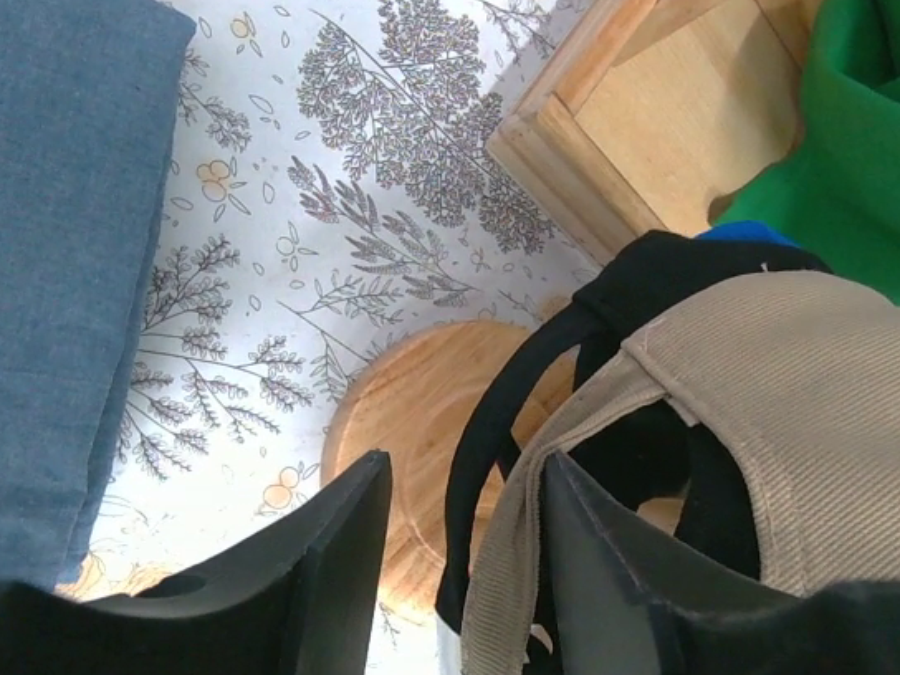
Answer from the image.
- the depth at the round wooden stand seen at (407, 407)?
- 297 mm
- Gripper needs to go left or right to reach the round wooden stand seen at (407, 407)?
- left
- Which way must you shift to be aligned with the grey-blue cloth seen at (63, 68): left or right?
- left
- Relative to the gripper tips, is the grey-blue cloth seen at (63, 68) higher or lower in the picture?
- higher
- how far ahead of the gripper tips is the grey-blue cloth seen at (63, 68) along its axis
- 148 mm
